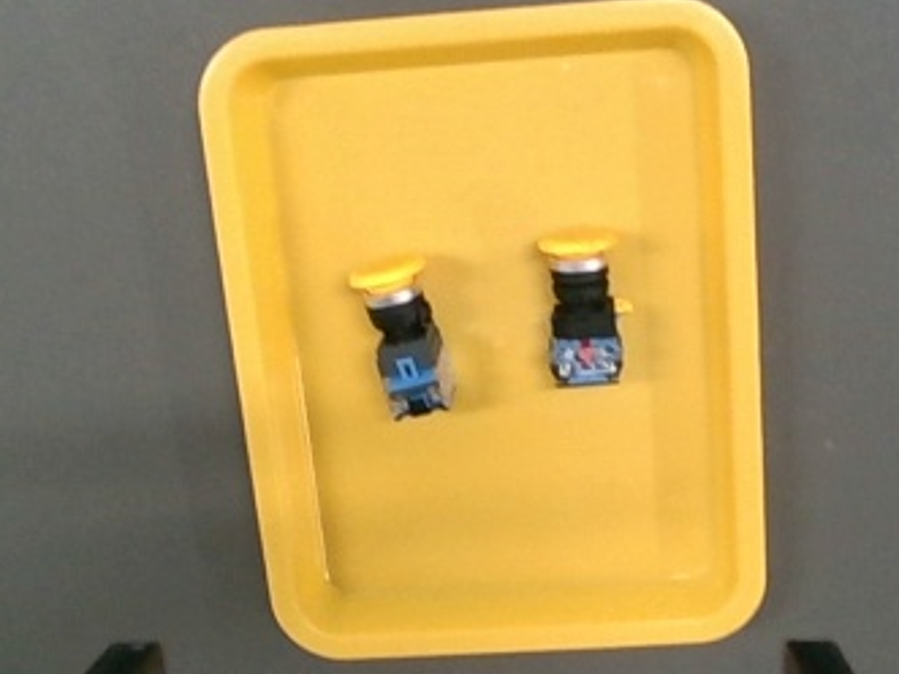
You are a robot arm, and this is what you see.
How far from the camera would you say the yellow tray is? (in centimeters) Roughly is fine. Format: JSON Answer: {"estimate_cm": 58}
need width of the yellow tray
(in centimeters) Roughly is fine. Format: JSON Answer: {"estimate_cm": 26}
